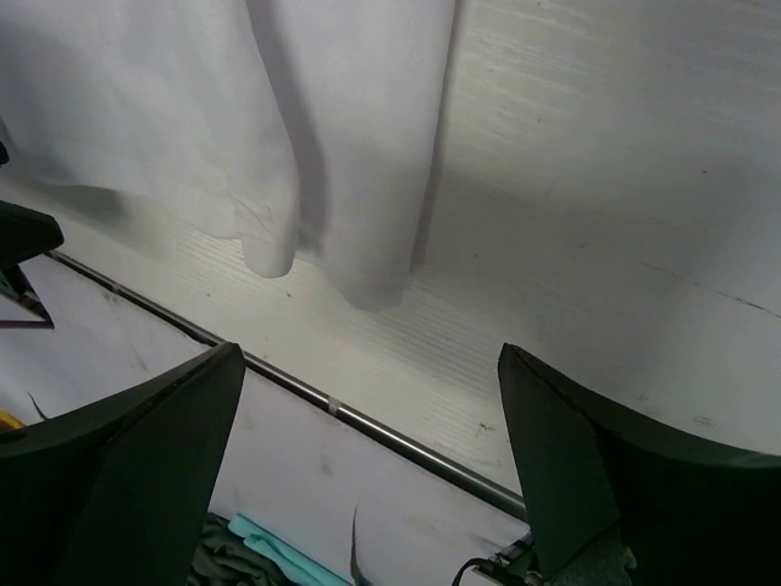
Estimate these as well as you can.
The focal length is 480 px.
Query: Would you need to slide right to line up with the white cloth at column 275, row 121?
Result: no
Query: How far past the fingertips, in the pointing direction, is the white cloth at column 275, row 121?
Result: about 5.8 cm
